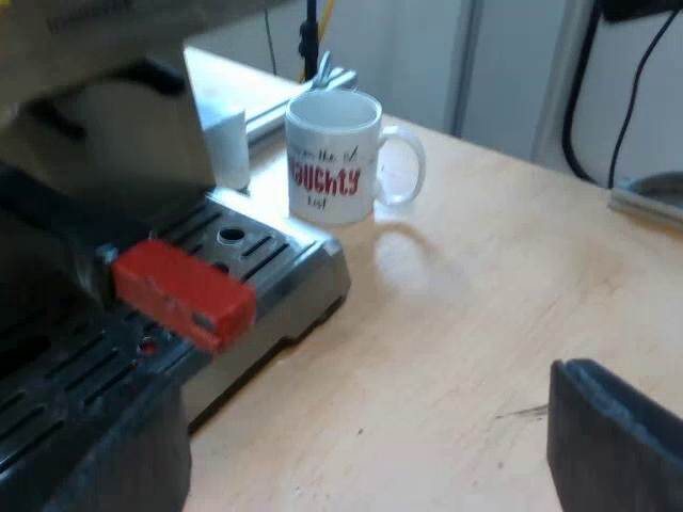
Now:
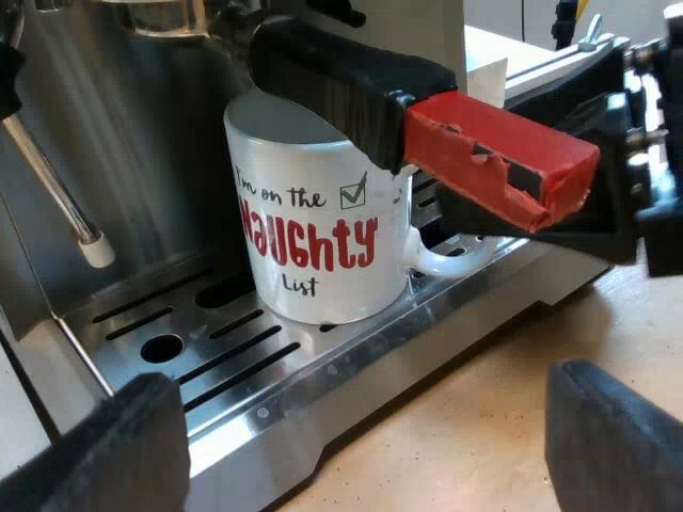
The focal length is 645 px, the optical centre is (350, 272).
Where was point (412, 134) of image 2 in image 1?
[120, 281]
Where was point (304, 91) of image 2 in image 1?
[27, 238]
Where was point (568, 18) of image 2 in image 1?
[312, 39]
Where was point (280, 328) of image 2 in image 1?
[45, 408]
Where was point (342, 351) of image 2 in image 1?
hidden
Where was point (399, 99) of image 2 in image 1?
[105, 254]
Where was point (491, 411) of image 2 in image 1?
[252, 439]
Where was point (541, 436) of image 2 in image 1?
[293, 453]
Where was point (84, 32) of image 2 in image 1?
out of view
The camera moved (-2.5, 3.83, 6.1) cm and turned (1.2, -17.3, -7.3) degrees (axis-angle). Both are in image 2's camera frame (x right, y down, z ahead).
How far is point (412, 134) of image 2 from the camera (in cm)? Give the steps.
Same point in image 1: (120, 281)
Lens distortion: small
With the camera's turn undone = (120, 281) rotated by (-1.2, 17.3, 7.3) degrees = (323, 278)
Disparity in y = 278 − 134 = 144 px
Pixels from centre = 278 − 272 = 6 px
Depth = (focal length × move down − pixels from centre × move ahead) ÷ disparity = (645 × 3.83 − 6 × 6.1) ÷ 144 = (2470.35 − 36.6) ÷ 144 = 2433.75 ÷ 144 = 16.9 cm
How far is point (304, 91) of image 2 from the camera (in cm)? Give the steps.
Same point in image 1: (27, 238)
Lens distortion: small
With the camera's turn undone = (27, 238) rotated by (-1.2, 17.3, 7.3) degrees = (249, 229)
Disparity in y = 229 − 91 = 138 px
Pixels from centre = 229 − 272 = -43 px
Depth = (focal length × move down − pixels from centre × move ahead) ÷ disparity = (645 × 3.83 − (-43) × 6.1) ÷ 138 = (2470.35 − (-262.3)) ÷ 138 = 2732.65 ÷ 138 = 19.8 cm
